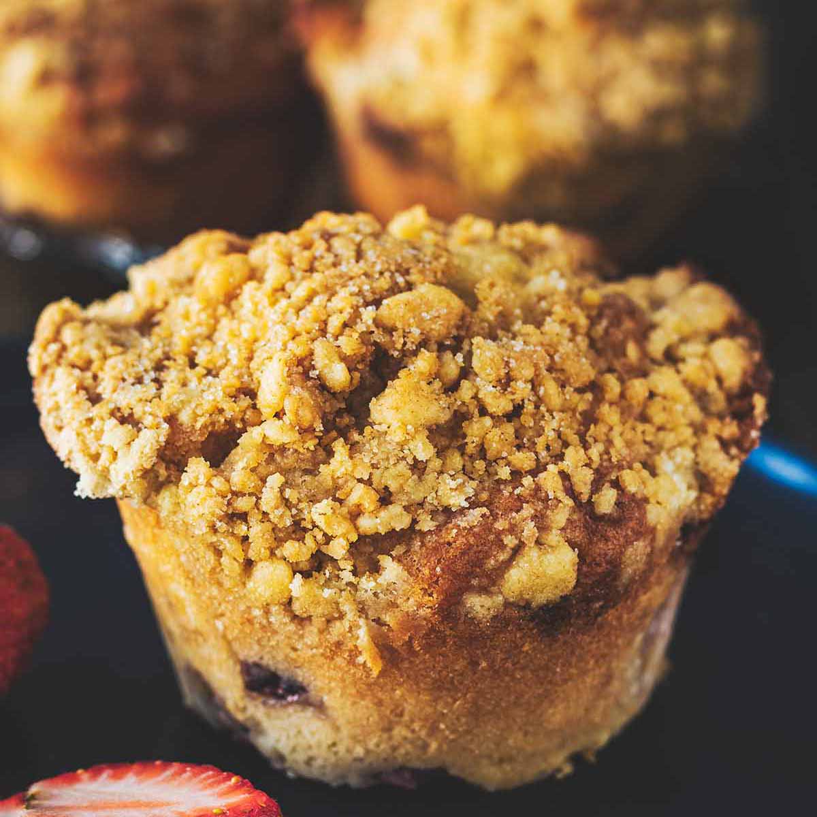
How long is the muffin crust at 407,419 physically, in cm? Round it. Approximately 8 cm.
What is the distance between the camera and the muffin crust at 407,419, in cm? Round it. Approximately 19 cm.
